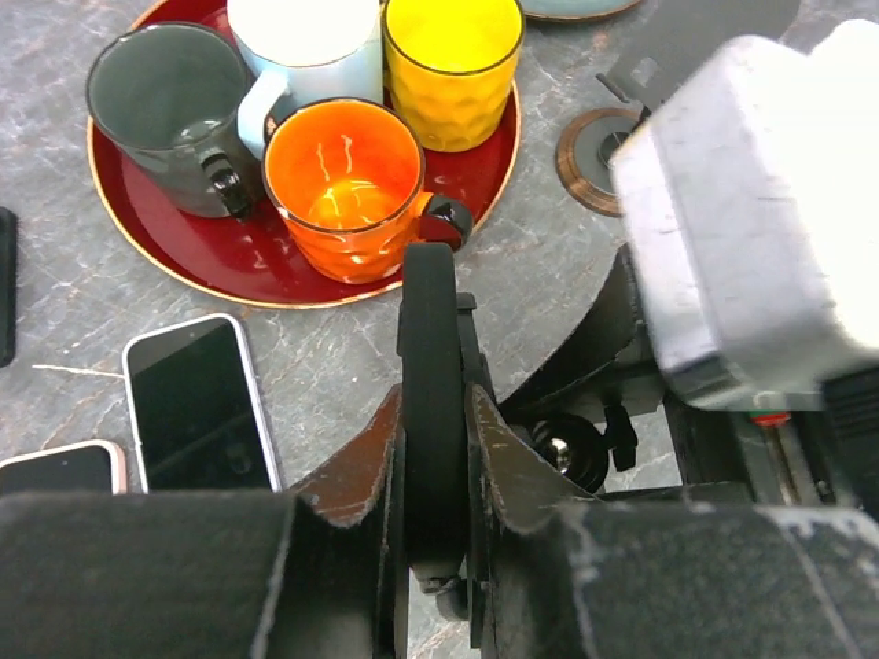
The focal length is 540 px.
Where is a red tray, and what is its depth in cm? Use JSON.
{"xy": [249, 264], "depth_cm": 36.5}
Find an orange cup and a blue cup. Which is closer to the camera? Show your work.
Orange cup: pixel (344, 165), depth ~ 35.6 cm
Blue cup: pixel (312, 51), depth ~ 28.4 cm
Compare the depths: 28.4 < 35.6
Closer to the camera: blue cup
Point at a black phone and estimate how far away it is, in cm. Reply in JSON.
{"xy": [7, 218], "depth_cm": 36.5}
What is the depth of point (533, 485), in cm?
8.1
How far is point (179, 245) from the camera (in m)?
0.367
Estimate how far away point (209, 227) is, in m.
0.373
